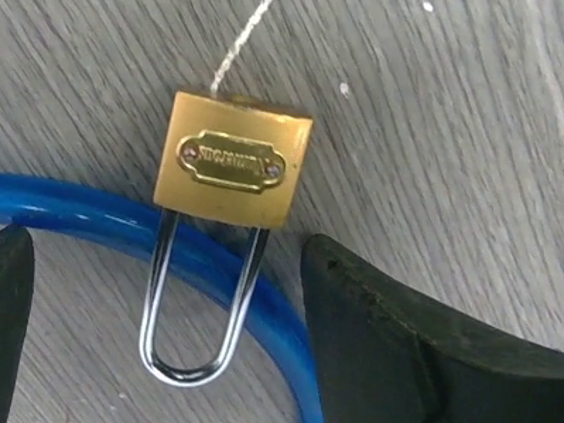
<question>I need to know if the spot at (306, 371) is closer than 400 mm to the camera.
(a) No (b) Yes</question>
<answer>b</answer>
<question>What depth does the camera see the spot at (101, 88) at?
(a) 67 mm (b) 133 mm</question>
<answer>b</answer>
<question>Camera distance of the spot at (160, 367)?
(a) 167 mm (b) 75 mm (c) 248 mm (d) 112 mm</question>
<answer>a</answer>
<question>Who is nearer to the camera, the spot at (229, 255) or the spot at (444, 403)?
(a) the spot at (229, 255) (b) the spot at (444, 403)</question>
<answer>b</answer>
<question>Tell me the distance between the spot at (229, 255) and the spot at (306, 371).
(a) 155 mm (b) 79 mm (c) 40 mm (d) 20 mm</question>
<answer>c</answer>
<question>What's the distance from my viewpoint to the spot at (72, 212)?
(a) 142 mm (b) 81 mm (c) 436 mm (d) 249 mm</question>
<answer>a</answer>
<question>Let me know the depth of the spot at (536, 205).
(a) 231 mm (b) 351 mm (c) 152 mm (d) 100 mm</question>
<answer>c</answer>
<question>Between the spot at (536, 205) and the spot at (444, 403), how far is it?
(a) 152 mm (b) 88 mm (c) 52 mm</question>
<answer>b</answer>
